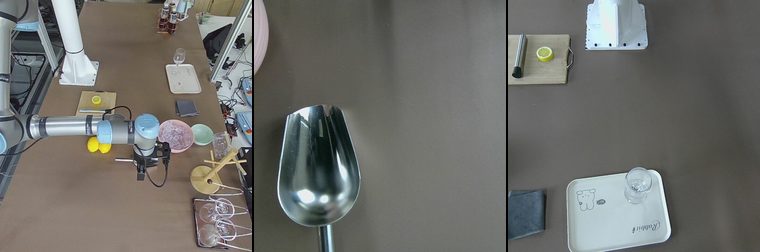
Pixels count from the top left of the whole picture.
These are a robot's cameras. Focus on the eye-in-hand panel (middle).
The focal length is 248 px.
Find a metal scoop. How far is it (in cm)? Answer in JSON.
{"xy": [317, 166], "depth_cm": 30.6}
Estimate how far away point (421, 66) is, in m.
0.34
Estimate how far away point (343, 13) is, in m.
0.33
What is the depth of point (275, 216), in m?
0.33
